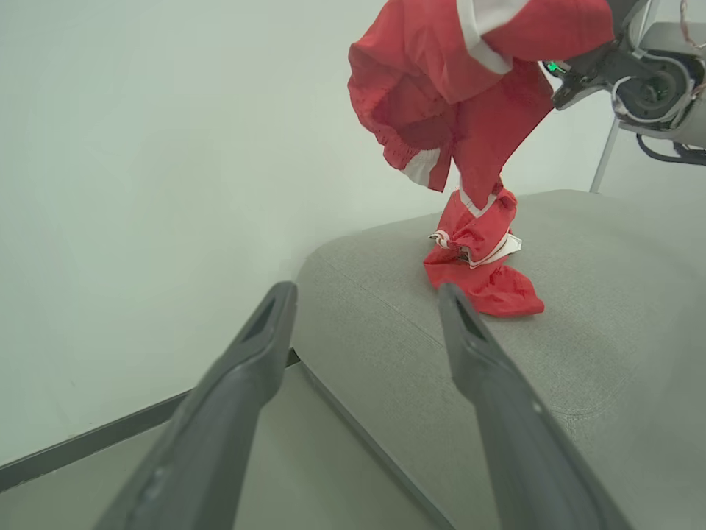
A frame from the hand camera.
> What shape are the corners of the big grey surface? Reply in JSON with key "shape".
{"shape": "rounded"}
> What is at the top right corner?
It is part of a robot arm.
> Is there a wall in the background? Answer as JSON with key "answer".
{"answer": "yes"}
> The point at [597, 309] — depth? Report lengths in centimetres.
About 51.5 cm
